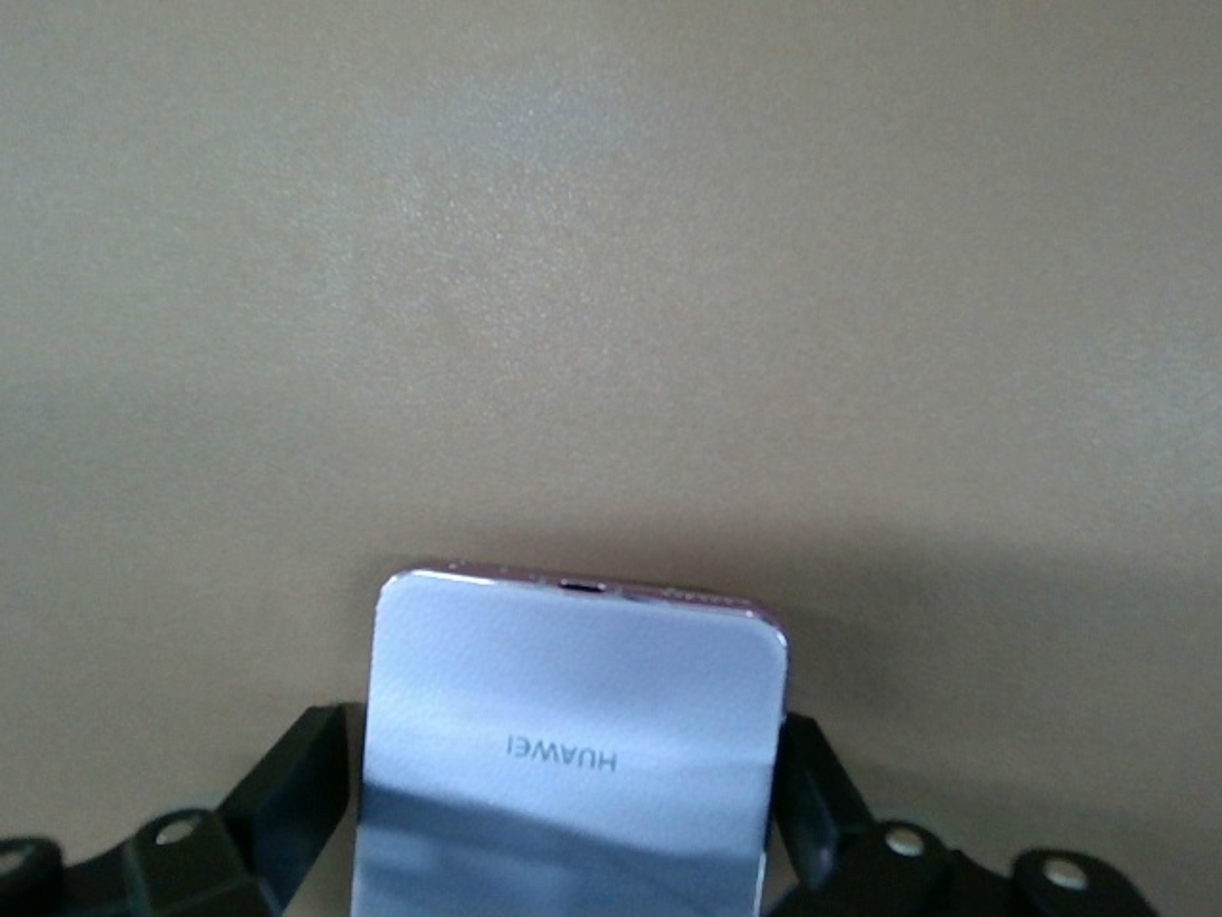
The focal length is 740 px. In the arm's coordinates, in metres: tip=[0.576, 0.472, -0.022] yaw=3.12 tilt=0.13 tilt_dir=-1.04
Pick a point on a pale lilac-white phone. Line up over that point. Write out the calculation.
Pale lilac-white phone: pixel (575, 767)
Where the gripper would land: (567, 730)
Offset right in the picture ≈ 0.007 m
Offset up in the picture ≈ 0.008 m, after correcting for the viewing angle (in raw pixels, the point is below the landing spot)
Picture right, in the arm's axes = (cos(yaw), sin(yaw)) = (cos(3.12), sin(3.12)) = (-1.000, 0.022)
Picture up, in the arm's axes = (-sin(yaw), cos(yaw)) = (-0.022, -1.000)
Move = offset right × picture right + offset up × picture up = 0.007 × (-1.000, 0.022) + 0.008 × (-0.022, -1.000) = (-0.007, -0.008) m
Goal = tip + move = (0.576, 0.472) + (-0.007, -0.008) = (0.569, 0.464) m
Length of the move = √((-0.007)² + (-0.008)²) = 0.011 m
Lined up before moving (within 0.02 m)? 0.011 < 0.02, so yes
